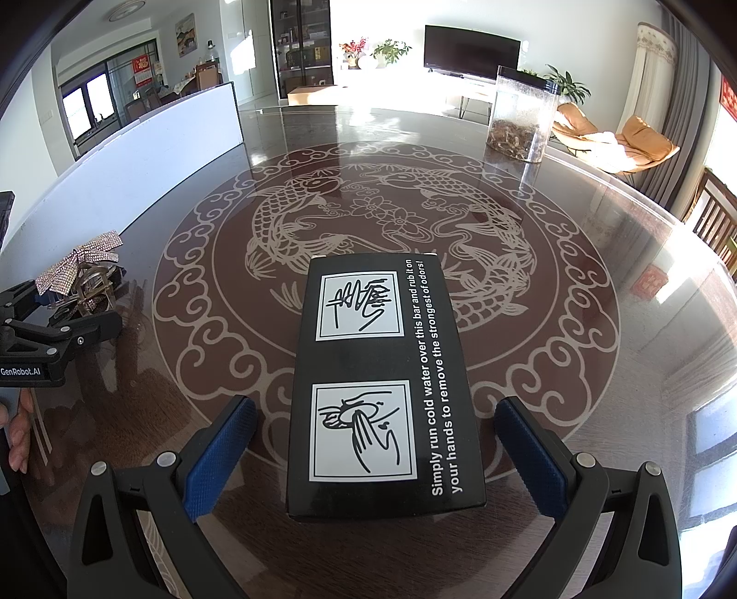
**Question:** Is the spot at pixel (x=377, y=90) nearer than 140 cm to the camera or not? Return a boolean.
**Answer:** False

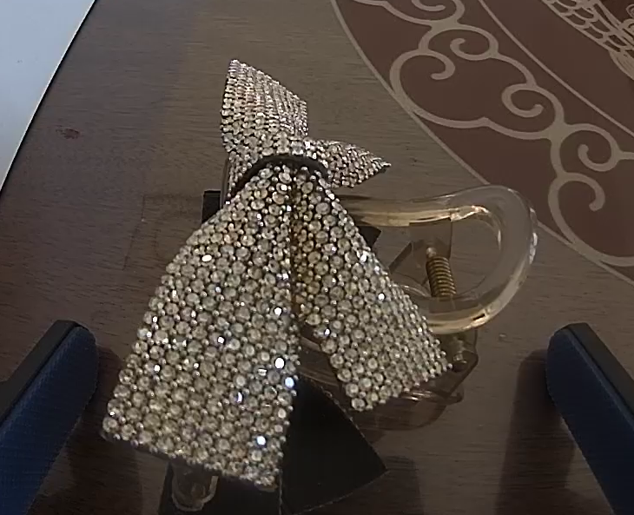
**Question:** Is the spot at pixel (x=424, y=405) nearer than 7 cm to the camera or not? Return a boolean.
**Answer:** False

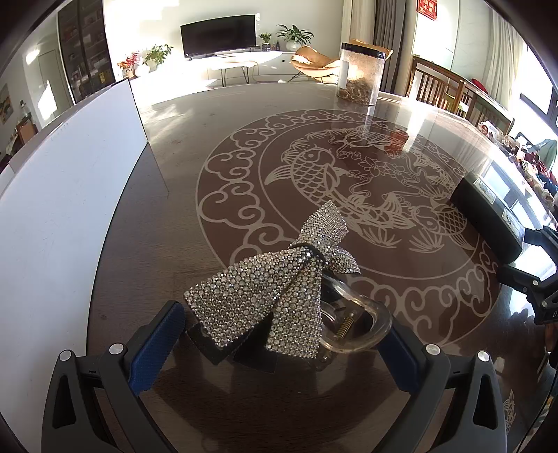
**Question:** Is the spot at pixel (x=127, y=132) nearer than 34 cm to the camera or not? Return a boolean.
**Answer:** True

